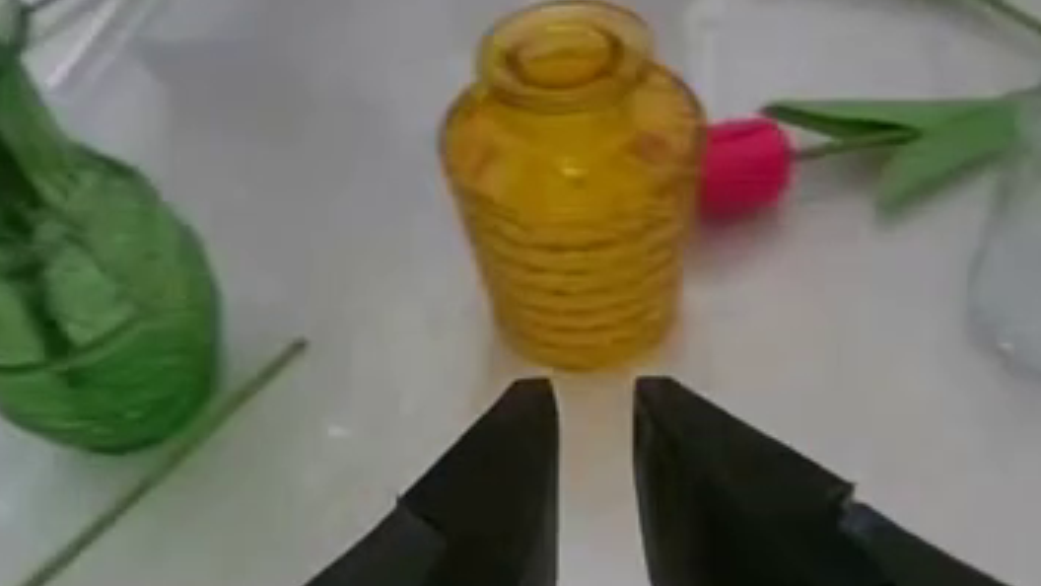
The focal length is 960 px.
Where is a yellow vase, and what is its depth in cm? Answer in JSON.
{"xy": [575, 122], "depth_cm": 24.1}
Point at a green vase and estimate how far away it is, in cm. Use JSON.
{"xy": [69, 288], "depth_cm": 25.3}
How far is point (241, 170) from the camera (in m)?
0.388
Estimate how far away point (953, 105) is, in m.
0.341
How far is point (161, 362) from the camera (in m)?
0.275
